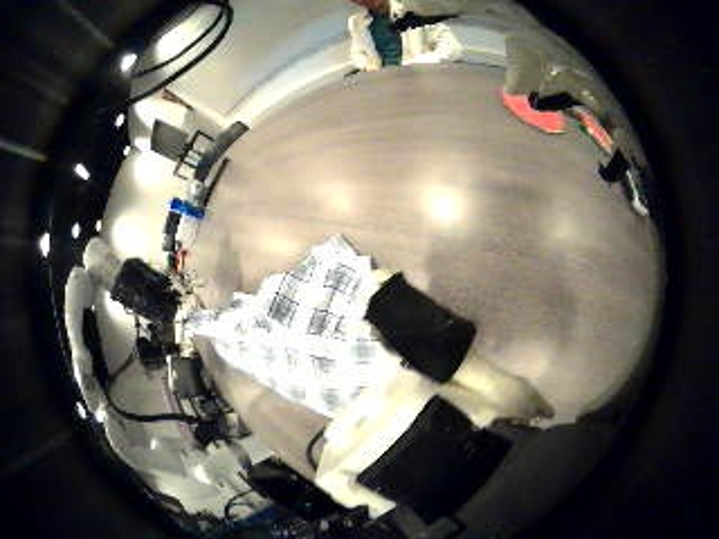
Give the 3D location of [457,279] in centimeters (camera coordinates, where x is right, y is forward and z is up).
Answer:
(12.6, 18.5, -1.8)

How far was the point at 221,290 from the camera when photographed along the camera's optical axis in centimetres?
44.4

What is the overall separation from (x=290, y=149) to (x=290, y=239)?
31.0 cm

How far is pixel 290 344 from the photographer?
247 millimetres

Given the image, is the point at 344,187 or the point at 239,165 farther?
the point at 239,165

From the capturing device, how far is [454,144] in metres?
0.211

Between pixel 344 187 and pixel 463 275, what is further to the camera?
pixel 344 187

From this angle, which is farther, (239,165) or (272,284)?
(239,165)

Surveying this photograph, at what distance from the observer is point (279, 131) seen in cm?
51.0

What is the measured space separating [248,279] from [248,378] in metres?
0.252

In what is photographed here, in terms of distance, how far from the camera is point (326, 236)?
0.287 meters

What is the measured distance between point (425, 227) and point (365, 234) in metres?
0.089

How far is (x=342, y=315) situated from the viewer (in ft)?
0.730

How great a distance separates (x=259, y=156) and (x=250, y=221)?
32.4 cm

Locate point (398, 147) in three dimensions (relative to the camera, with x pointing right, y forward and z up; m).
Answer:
(0.081, 0.258, 0.211)

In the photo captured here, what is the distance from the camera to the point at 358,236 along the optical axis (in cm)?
25.9

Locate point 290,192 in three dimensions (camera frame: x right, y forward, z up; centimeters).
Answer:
(-14.7, 36.5, 17.2)

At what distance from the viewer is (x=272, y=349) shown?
26.4 cm

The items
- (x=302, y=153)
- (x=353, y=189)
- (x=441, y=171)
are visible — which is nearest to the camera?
(x=441, y=171)

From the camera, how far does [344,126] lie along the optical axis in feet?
1.104

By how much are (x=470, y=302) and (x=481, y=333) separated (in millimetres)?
41

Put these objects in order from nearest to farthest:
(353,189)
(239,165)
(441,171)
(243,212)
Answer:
(441,171) < (353,189) < (243,212) < (239,165)

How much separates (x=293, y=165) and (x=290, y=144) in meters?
0.117
